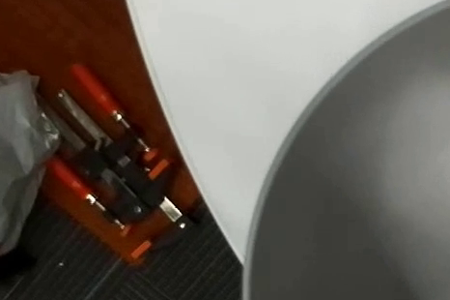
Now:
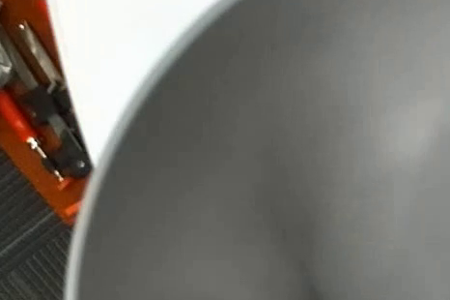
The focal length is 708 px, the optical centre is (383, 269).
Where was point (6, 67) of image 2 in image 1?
[54, 134]
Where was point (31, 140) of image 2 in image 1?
[89, 197]
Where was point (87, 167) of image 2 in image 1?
[144, 212]
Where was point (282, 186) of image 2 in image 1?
[368, 203]
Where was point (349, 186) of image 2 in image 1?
[417, 192]
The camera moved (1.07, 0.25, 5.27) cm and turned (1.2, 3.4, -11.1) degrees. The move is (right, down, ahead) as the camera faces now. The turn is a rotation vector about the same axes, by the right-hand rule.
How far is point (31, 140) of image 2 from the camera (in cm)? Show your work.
Match in image 1: (89, 197)
Lens distortion: small
Without the rotation = (89, 197) rotated by (-1.2, -3.4, 11.1) degrees = (58, 150)
Parallax in x = 58 - 31 = 27 px
Pixels from centre = 58 - 383 = -325 px
Depth = (focal length * move right - pixels from centre * move ahead) / parallax = (708 * 1.07 - (-325) * 5.27) / 27 = (757.56 - (-1712.75)) / 27 = 2470.31 / 27 = 91.5 cm
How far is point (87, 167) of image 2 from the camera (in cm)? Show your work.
Match in image 1: (144, 212)
Lens distortion: small
Without the rotation = (144, 212) rotated by (-1.2, -3.4, 11.1) degrees = (111, 176)
Parallax in x = 111 - 87 = 24 px
Pixels from centre = 111 - 383 = -272 px
Depth = (focal length * move right - pixels from centre * move ahead) / parallax = (708 * 1.07 - (-272) * 5.27) / 24 = (757.56 - (-1433.44)) / 24 = 2191 / 24 = 91.3 cm
